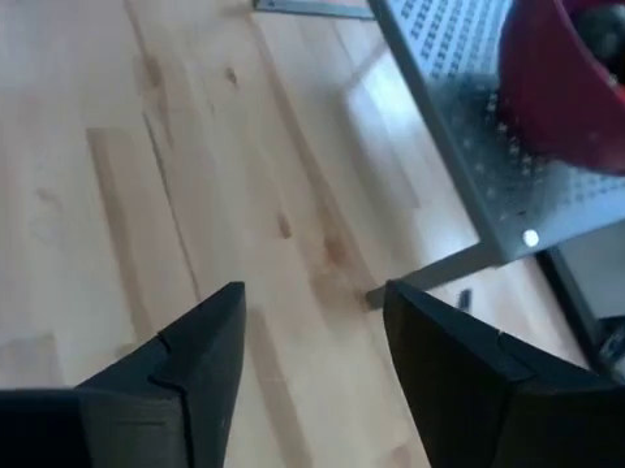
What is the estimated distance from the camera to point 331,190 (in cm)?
37.1

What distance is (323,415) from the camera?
0.296 m

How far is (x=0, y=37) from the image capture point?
0.285m

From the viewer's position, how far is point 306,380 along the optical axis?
0.982 ft

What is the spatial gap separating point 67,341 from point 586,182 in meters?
0.349

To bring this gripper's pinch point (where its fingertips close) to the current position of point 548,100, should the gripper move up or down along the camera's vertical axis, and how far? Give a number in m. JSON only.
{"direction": "up", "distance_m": 0.086}

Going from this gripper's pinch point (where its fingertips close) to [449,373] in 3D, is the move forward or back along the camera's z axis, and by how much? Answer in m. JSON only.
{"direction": "back", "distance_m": 0.034}

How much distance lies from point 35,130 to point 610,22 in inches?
14.34

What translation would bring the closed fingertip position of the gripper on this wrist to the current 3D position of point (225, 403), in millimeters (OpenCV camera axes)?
(-20, 16, -26)

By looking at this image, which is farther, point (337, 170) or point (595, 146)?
point (337, 170)

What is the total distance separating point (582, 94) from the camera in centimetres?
20.6

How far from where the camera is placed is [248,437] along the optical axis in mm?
268

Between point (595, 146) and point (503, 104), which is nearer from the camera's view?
point (595, 146)

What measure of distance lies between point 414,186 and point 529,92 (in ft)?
0.627

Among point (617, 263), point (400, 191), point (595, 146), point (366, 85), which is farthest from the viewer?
point (617, 263)

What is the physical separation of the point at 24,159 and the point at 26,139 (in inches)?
0.59

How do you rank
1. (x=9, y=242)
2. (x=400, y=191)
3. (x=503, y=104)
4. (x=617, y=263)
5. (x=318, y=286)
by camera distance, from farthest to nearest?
(x=617, y=263)
(x=400, y=191)
(x=318, y=286)
(x=503, y=104)
(x=9, y=242)

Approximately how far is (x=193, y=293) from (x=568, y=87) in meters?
0.243

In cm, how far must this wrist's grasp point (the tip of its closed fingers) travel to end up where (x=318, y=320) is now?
21.6

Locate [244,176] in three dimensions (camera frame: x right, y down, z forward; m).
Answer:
(-0.055, -0.046, 0.336)

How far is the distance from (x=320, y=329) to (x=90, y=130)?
22.1 cm

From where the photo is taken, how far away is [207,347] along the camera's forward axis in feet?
0.230

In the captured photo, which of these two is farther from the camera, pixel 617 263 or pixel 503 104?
pixel 617 263

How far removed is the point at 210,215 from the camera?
0.311m

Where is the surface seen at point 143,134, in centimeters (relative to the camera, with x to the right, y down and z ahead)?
(-12.6, -7.4, 30.9)

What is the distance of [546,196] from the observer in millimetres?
271

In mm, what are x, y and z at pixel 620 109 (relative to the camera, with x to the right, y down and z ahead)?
(138, -56, 198)
